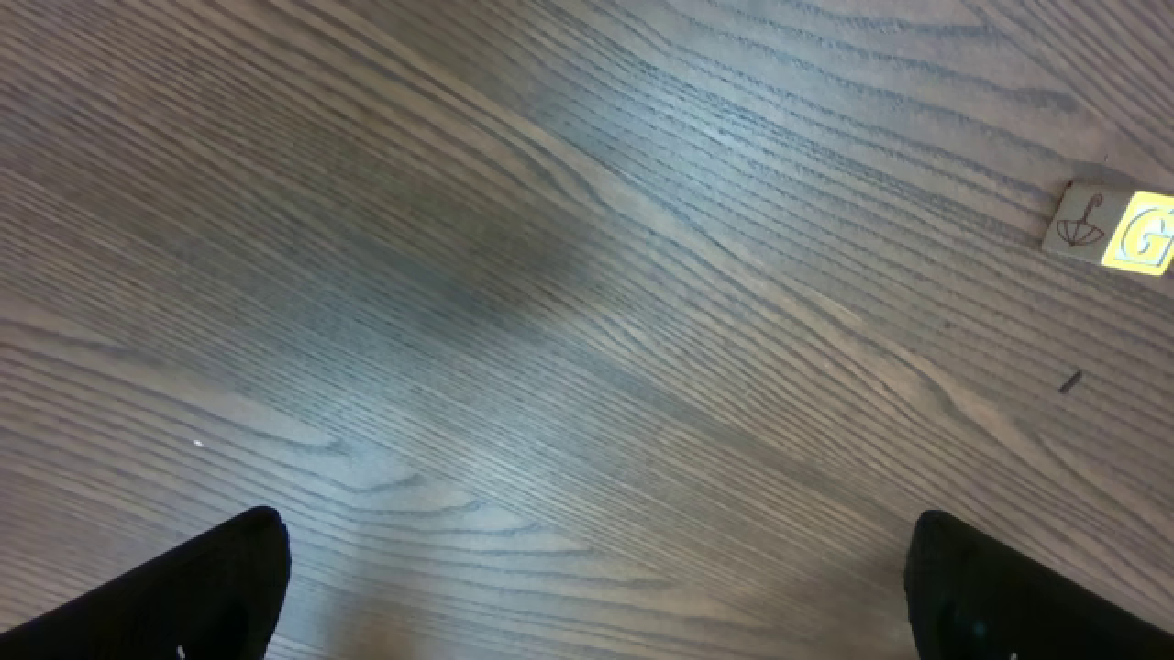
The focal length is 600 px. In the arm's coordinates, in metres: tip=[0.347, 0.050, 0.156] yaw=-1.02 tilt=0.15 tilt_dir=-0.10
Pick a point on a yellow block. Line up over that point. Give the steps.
Yellow block: at (1140, 253)
Spot straight below the gripper: (550, 283)
Gap right in the image ≈ 0.233 m
Gap up in the image ≈ 0.018 m
Image right, in the arm's axes = (cos(yaw), sin(yaw)) = (cos(-1.02), sin(-1.02)) = (0.523, -0.852)
Image up, in the arm's axes = (-sin(yaw), cos(yaw)) = (0.852, 0.523)
Move = gap right × image right + gap up × image up = 0.233 × (0.523, -0.852) + 0.018 × (0.852, 0.523) = (0.137, -0.189) m
New position = tip + move = (0.347, 0.050) + (0.137, -0.189) = (0.484, -0.139) m
Distance to move = √(0.137² + (-0.189)²) = 0.233 m
Lined up already (within 0.02 m)? 0.233 ≥ 0.02, so no
